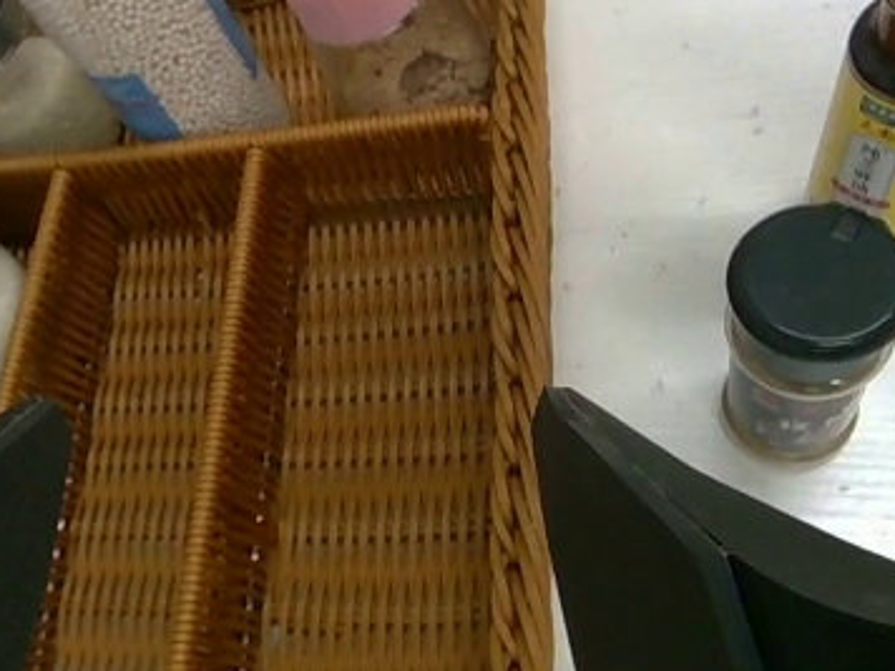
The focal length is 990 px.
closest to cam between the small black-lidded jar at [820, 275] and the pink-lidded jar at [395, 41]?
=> That would be the small black-lidded jar.
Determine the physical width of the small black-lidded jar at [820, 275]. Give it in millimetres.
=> 40 mm or so.
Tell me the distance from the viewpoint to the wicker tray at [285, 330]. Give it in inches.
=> 14.5 in from the camera.
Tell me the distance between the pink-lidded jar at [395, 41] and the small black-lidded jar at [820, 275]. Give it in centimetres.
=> The distance is about 16.1 cm.
